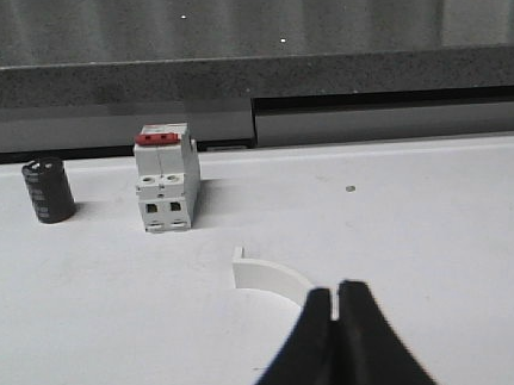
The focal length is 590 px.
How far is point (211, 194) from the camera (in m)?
0.499
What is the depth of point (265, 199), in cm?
49.3
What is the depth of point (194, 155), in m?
0.499
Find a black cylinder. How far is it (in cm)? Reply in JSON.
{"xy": [45, 180], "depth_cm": 44.6}
